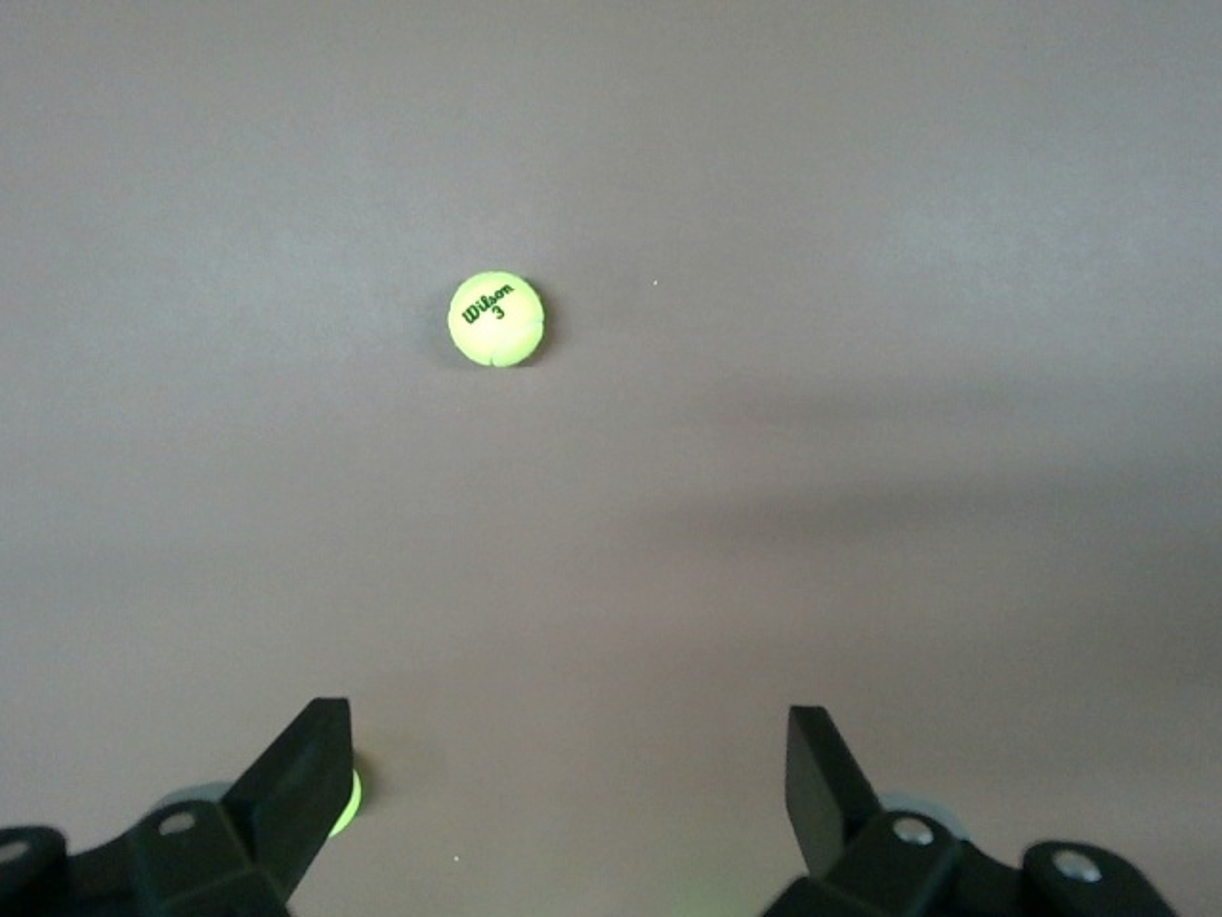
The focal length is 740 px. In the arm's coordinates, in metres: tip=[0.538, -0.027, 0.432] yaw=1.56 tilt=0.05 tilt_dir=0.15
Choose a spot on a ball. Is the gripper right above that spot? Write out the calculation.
Ball: pixel (499, 318)
Going straight down, the gripper lands at: (599, 467)
Gap right in the picture ≈ -0.066 m
Gap up in the picture ≈ 0.115 m
Picture right, in the arm's axes = (cos(yaw), sin(yaw)) = (cos(1.56), sin(1.56)) = (0.011, 1.000)
Picture up, in the arm's axes = (-sin(yaw), cos(yaw)) = (-1.000, 0.011)
Move = gap right * picture right + gap up * picture up = -0.066 * (0.011, 1.000) + 0.115 * (-1.000, 0.011) = (-0.116, -0.065) m
Target = tip + move = (0.538, -0.027) + (-0.116, -0.065) = (0.422, -0.092) m
Length of the move = sqrt((-0.116)^2 + (-0.065)^2) = 0.133 m
Lined up (within 0.02 m)? 0.133 >= 0.02, so no
